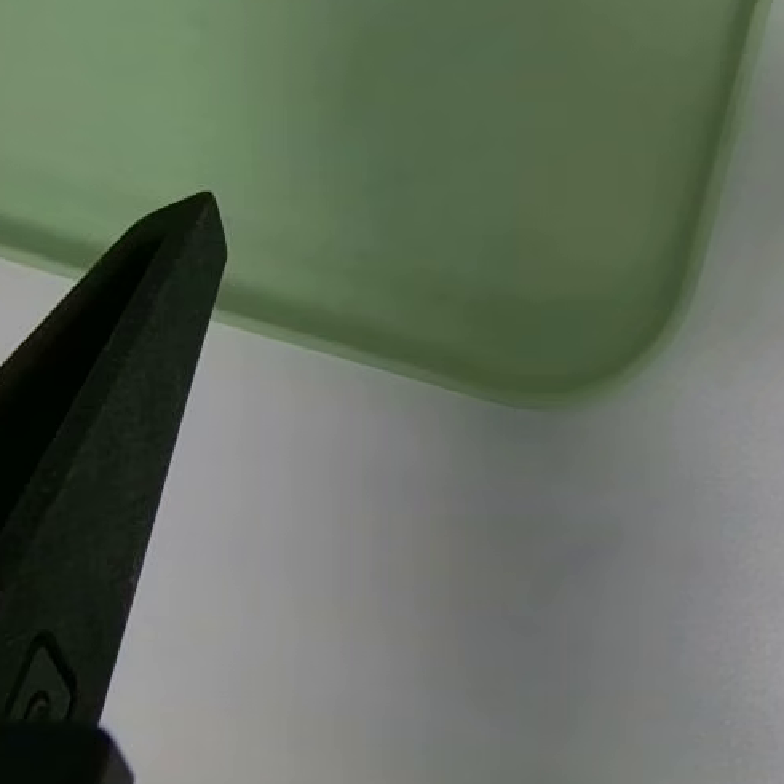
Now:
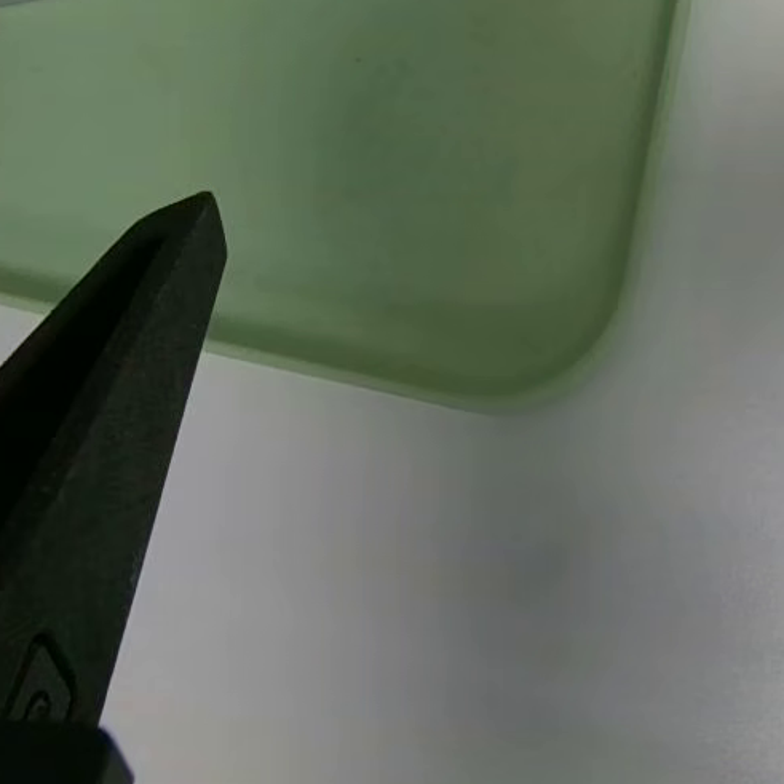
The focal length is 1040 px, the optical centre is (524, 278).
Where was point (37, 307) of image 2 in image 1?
[65, 274]
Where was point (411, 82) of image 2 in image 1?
[469, 64]
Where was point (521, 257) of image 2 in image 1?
[573, 254]
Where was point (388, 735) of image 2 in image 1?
[408, 723]
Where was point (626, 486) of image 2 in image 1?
[666, 493]
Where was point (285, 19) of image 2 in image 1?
out of view
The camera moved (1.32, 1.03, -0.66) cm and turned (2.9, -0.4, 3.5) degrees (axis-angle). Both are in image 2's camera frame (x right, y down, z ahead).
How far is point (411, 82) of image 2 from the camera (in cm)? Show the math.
Same point in image 1: (469, 64)
Lens distortion: small
Corrected for the turn = (469, 64) rotated by (-2.9, 0.4, -3.5) degrees = (465, 122)
Parallax in x = 465 − 411 = 54 px
Pixels from centre = 465 − 524 = -59 px
Depth = (focal length × move right − pixels from centre × move ahead) ÷ parallax = (1040 × 1.32 − (-59) × (-0.66)) ÷ 54 = (1372.8 − 38.94) ÷ 54 = 1333.86 ÷ 54 = 24.7 cm
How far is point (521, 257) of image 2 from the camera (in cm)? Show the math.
Same point in image 1: (573, 254)
Lens distortion: small
Corrected for the turn = (573, 254) rotated by (-2.9, 0.4, -3.5) degrees = (580, 303)
Parallax in x = 580 − 521 = 59 px
Pixels from centre = 580 − 524 = 56 px
Depth = (focal length × move right − pixels from centre × move ahead) ÷ parallax = (1040 × 1.32 − 56 × (-0.66)) ÷ 59 = (1372.8 − (-36.96)) ÷ 59 = 1409.76 ÷ 59 = 23.9 cm
